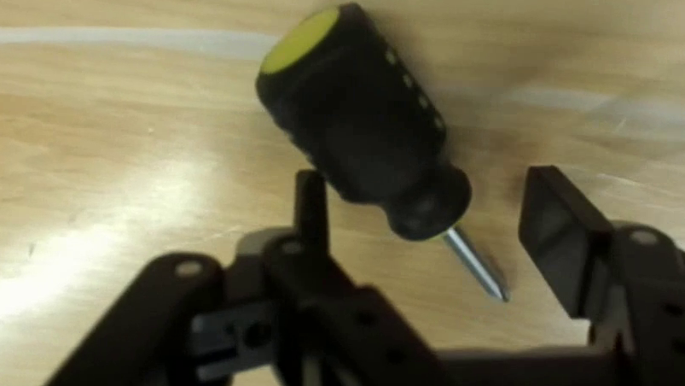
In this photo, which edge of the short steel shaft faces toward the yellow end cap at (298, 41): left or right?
Left.
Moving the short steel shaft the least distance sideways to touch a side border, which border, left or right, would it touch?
Right.
